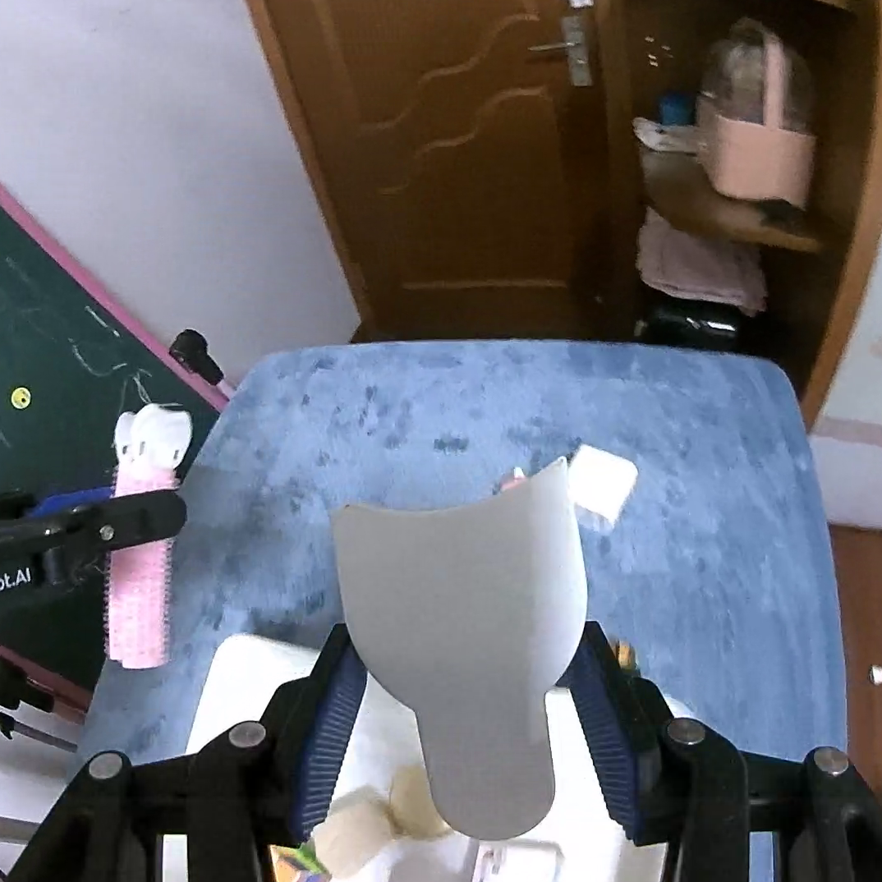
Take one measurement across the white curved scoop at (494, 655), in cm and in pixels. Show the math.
True span ≈ 4.0 cm
Edges: (375, 678), (579, 640)
Span in pixels = √((579 − 375)² + (678 − 640)²) = 208 px
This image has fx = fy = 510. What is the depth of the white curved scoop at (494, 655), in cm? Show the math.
Depth = focal length × true span ÷ span in pixels = 510 × 4.0 ÷ 208 = 9.8 cm
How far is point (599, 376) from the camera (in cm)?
48.8
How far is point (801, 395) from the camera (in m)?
0.73
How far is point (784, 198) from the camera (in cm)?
58.6
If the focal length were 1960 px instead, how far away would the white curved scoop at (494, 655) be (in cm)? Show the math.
Depth = focal length × true span ÷ span in pixels = 1960 × 4.0 ÷ 208 = 37.7 cm
